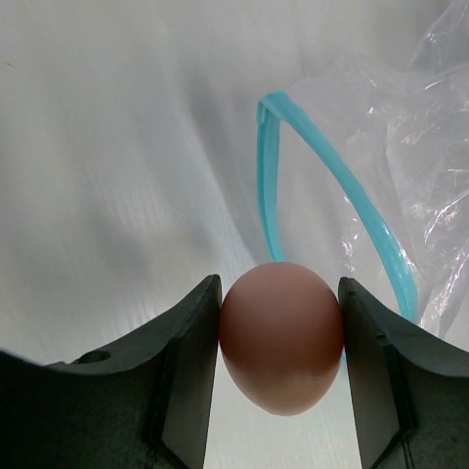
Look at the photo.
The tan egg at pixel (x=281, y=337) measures 42 mm across.
